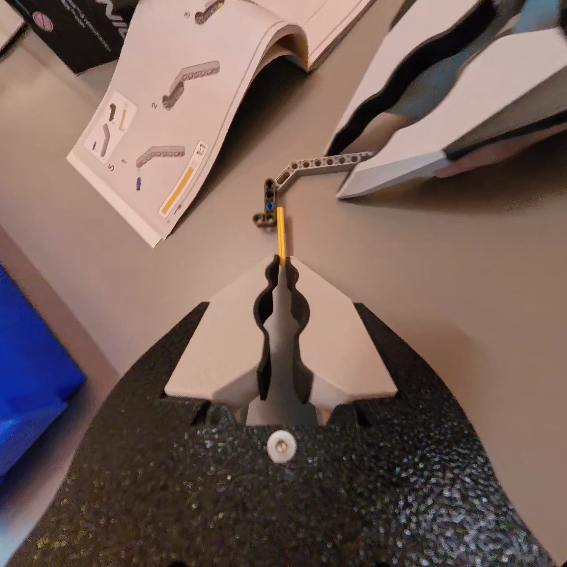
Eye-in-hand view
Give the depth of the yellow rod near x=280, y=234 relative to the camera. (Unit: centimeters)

15.5

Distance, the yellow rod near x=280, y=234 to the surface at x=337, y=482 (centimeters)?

13.1

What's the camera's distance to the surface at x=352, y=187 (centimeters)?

14.8

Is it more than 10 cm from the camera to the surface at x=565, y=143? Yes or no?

Yes

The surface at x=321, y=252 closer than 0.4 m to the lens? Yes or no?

Yes

